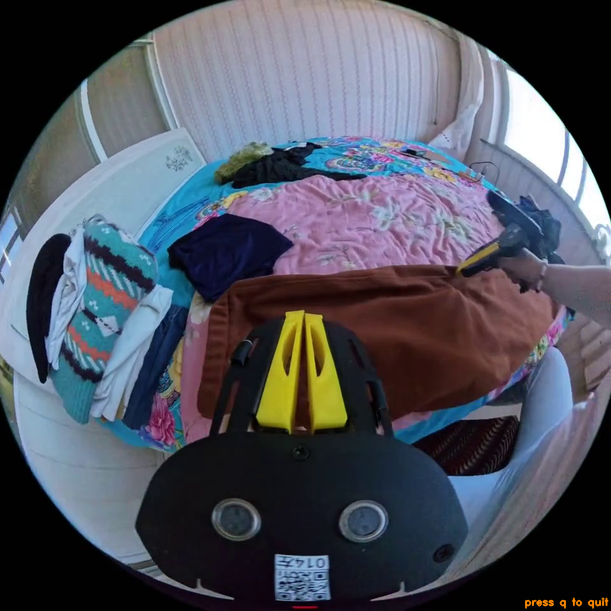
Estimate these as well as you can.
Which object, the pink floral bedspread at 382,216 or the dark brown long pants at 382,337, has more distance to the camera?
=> The pink floral bedspread
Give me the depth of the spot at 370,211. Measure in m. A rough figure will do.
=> 0.48 meters
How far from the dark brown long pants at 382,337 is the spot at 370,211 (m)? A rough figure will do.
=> 0.41 meters
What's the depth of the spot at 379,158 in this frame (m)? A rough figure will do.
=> 0.81 meters
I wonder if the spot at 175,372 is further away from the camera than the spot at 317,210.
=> No
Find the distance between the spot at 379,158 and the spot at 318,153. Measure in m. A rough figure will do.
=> 0.41 meters
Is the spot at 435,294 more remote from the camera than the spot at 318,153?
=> No
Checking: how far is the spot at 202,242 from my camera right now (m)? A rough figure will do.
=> 0.47 meters
